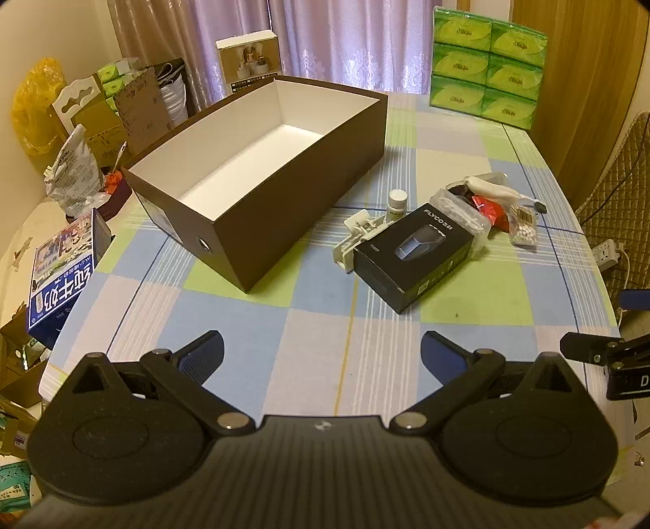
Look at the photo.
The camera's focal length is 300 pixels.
### How far from the camera would you say the black shaver box located at column 414, row 261 is?
12.4 inches

### Need depth of the empty brown box located at column 300, row 195 from the camera.
14.0 inches

### Distance of point column 329, row 68 from the lens?
55.3 inches

### Work out how far the black shaver box located at column 414, row 261 is from point column 170, row 276.
12.4 inches

### The cotton swab bag located at column 524, row 224 — depth?
14.1 inches

